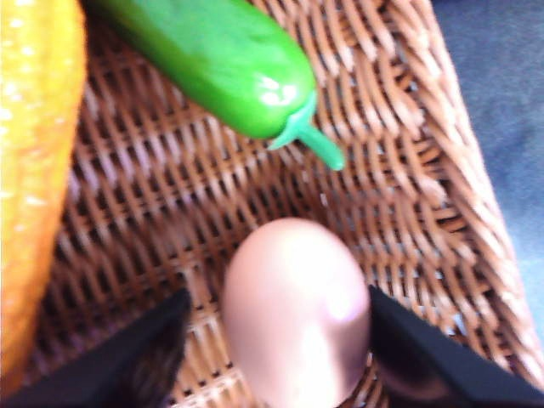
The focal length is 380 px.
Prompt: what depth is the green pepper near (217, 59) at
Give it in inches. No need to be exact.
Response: 4 inches.

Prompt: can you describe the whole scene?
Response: the camera is looking down into a woven brown basket holding a green pepper with its stem, a pinkish egg-shaped object and part of a long, bumpy yellow-orange item on the left. two dark, blurry gripper fingers are on either side of the egg. a bluish-grey surface is visible outside the basket on the right.

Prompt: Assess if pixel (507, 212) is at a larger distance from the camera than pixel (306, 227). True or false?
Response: True.

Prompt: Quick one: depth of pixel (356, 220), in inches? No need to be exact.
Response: 5 inches.

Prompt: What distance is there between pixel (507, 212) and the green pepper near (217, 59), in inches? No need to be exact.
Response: 7 inches.

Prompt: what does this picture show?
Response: a pinkish egg between dark gripper fingers in a brown wicker basket, with a shiny green pepper and something long and yellow-orange nearby.

